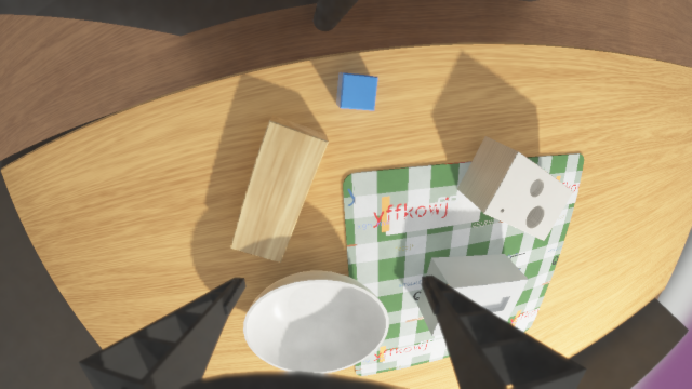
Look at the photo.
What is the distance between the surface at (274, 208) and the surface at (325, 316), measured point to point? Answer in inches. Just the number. 7
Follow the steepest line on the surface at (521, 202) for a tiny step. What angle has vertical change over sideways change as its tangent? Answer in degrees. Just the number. 0
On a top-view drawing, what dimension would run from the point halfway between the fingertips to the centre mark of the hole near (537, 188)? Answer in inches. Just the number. 8
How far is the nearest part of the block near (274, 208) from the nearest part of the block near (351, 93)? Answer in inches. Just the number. 1
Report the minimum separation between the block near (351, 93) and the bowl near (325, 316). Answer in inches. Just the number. 6
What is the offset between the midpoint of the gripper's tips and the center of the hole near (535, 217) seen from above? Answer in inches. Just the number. 8
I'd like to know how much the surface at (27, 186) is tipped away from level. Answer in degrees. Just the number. 0
